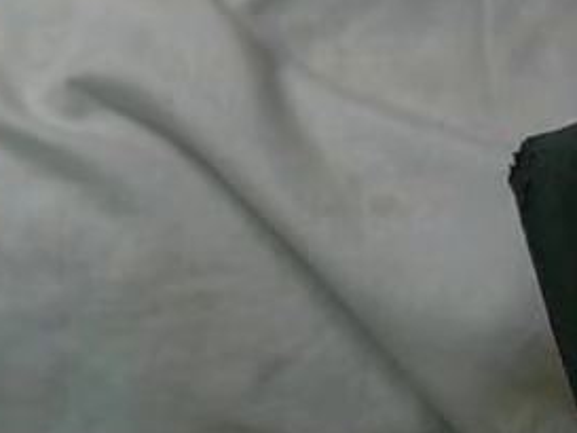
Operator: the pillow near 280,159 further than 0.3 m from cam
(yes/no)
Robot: No.
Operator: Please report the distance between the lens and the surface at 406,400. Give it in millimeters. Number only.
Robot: 182
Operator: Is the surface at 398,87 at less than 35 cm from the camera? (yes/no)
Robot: Yes.
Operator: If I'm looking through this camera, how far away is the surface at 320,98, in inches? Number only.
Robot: 7.8
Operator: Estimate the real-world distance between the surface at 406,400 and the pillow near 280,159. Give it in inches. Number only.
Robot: 2.2
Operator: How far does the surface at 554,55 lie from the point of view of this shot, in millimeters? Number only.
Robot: 208
